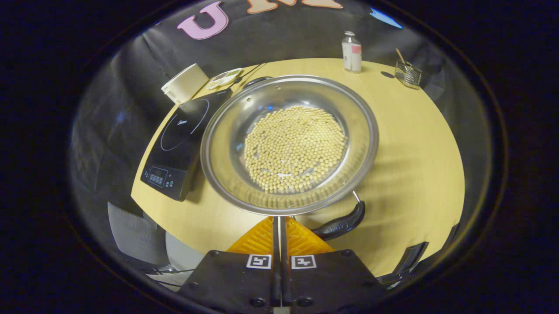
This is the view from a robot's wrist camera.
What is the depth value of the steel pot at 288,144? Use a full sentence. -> By my estimate, the steel pot at 288,144 is 0.242 meters from the camera.
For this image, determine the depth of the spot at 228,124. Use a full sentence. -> The spot at 228,124 appears at a camera distance of 0.246 meters.
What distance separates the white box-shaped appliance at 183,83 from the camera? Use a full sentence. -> The camera sees the white box-shaped appliance at 183,83 at a depth of 0.432 meters.
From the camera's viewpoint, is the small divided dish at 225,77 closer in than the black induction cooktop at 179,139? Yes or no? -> No
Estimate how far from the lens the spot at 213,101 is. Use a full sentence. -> The spot at 213,101 appears at a camera distance of 0.327 meters.
